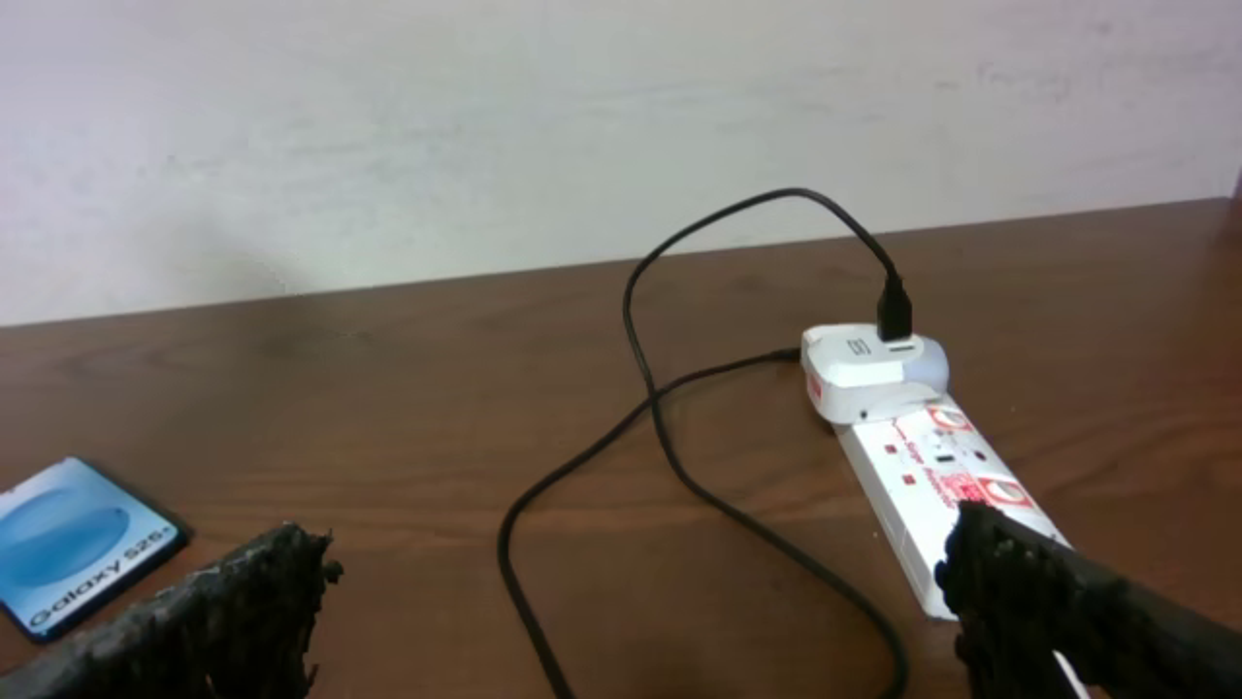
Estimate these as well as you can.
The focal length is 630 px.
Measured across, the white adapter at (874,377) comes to seven centimetres.
